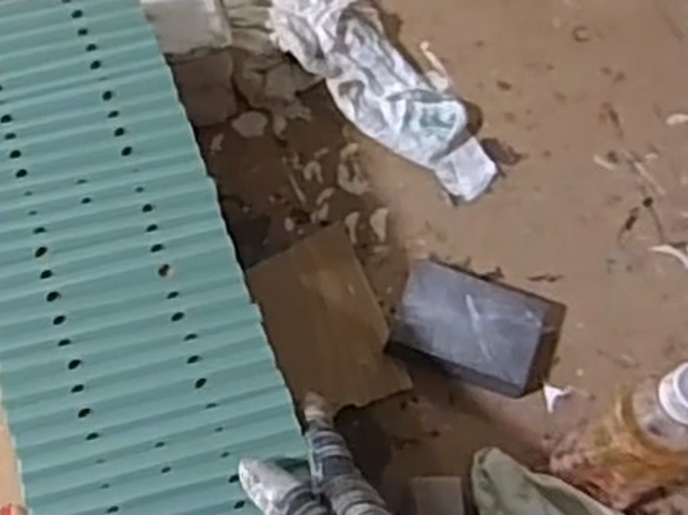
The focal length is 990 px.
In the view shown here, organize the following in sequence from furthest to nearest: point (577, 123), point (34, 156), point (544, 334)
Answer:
point (577, 123)
point (544, 334)
point (34, 156)

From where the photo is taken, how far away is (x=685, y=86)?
2.780 ft

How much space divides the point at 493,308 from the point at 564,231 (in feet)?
0.360

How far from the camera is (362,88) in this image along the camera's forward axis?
0.792m

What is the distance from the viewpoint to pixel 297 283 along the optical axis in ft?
2.404

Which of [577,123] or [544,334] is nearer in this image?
[544,334]

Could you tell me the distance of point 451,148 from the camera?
0.793m

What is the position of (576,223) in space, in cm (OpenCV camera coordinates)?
(17.8, -2.5, 78.5)

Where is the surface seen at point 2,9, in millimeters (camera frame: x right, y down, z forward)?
(-222, -161, 633)

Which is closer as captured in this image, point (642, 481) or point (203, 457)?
point (203, 457)

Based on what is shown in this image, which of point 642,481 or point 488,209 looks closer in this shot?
point 642,481

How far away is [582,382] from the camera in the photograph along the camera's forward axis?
0.721 metres

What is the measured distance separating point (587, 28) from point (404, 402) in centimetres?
37.3

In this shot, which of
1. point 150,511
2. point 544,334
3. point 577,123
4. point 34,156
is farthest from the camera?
point 577,123

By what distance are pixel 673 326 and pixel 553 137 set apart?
0.177m

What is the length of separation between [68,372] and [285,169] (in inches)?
12.09

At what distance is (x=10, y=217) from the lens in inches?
22.10

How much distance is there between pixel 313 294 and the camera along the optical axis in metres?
0.730

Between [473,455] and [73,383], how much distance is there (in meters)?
0.291

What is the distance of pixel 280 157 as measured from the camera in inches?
30.83

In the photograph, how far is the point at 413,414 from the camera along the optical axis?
2.276 ft

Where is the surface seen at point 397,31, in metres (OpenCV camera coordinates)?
(0.044, -0.189, 0.848)

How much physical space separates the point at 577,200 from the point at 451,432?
0.223 m
